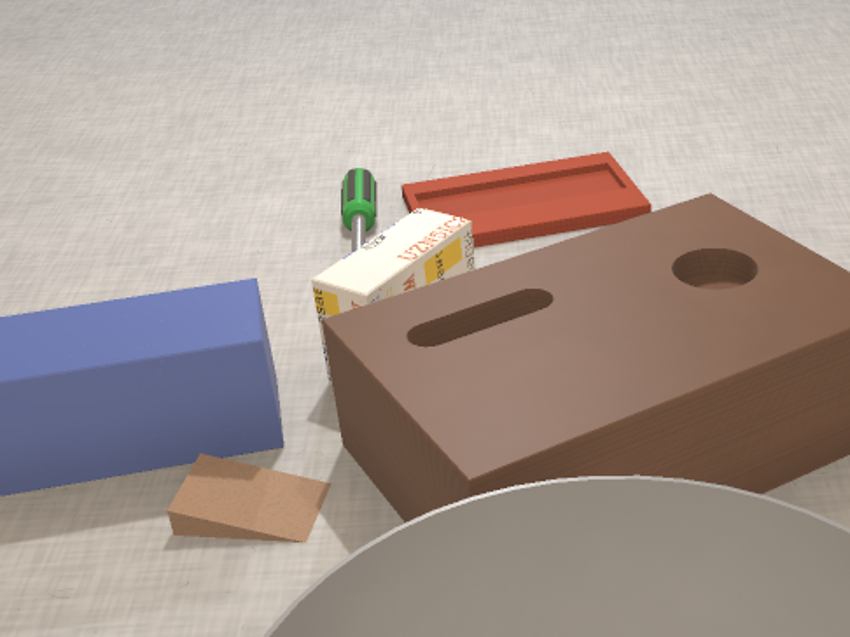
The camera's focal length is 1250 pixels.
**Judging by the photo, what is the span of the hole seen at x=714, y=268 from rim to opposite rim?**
Roughly 4.0 centimetres

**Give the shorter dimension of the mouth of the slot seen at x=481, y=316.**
Roughly 2.1 centimetres

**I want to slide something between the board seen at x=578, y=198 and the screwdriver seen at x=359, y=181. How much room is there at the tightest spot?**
Roughly 1.6 centimetres

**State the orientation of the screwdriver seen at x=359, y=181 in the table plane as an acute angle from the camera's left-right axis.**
Roughly 88 degrees

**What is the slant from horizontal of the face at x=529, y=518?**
Roughly 78 degrees

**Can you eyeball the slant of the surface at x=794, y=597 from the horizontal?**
Roughly 58 degrees

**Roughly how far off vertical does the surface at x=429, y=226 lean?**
Roughly 90 degrees

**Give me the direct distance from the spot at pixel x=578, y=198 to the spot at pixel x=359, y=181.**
Roughly 14.1 centimetres

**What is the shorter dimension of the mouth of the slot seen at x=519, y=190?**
Roughly 4.1 centimetres

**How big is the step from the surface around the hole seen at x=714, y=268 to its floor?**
Roughly 1.5 centimetres

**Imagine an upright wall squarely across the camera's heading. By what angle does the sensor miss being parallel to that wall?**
Roughly 30 degrees

